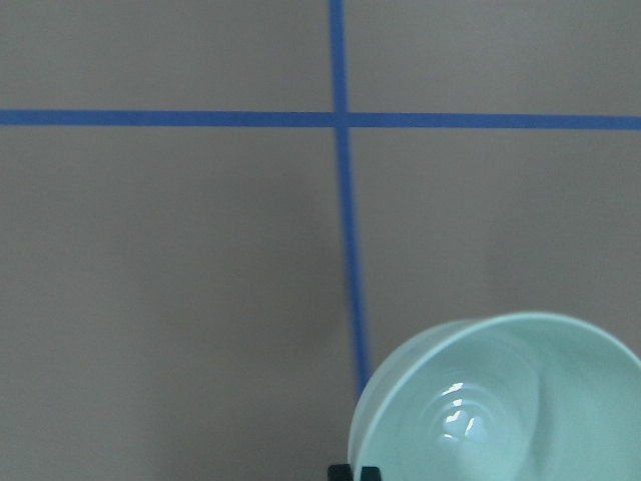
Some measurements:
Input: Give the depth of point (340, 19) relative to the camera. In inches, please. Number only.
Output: 12.3
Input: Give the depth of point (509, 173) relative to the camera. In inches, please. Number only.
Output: 12.8
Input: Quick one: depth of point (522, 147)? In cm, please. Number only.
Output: 32.6
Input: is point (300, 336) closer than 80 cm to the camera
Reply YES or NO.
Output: YES
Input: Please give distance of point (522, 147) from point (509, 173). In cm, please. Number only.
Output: 2.1
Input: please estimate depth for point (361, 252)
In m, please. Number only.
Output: 0.314
